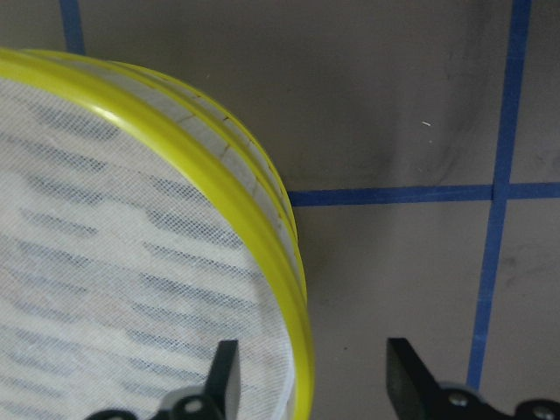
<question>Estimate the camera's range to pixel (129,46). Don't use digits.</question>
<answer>twenty-two centimetres</answer>
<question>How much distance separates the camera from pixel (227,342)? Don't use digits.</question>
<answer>fifteen centimetres</answer>
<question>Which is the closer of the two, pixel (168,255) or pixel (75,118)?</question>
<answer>pixel (75,118)</answer>
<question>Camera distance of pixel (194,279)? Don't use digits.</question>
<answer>seventeen centimetres</answer>
